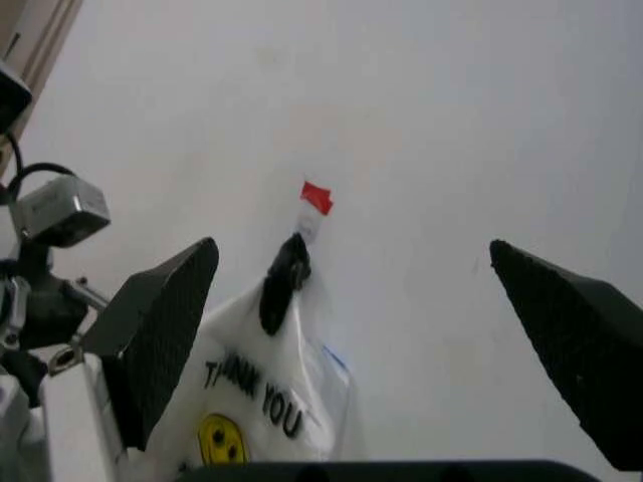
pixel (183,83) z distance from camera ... 0.68 metres
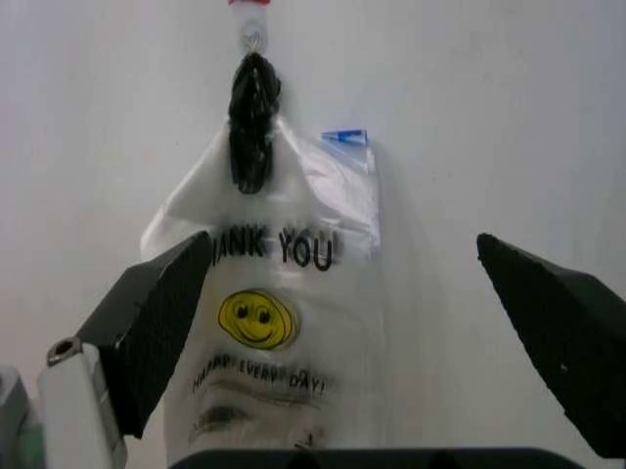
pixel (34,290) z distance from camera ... 0.54 metres
